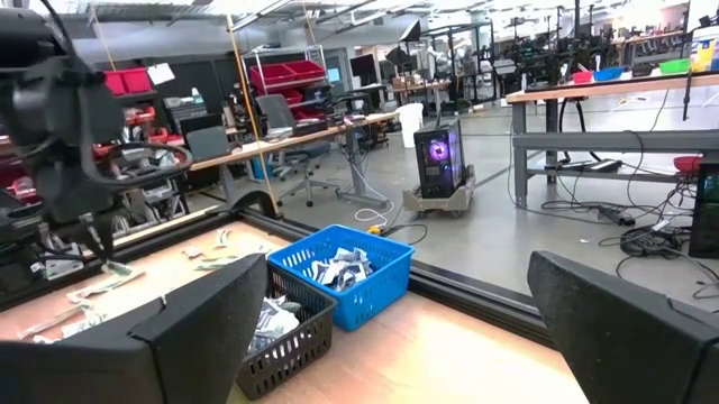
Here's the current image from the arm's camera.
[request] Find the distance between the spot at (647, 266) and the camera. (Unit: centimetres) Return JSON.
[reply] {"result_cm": 169.8}
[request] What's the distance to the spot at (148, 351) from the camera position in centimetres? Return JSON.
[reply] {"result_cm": 5.7}
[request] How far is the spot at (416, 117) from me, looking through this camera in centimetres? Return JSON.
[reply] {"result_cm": 365.6}
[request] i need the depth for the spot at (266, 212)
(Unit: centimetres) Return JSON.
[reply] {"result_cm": 81.1}
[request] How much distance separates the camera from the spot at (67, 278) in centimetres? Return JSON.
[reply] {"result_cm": 60.9}
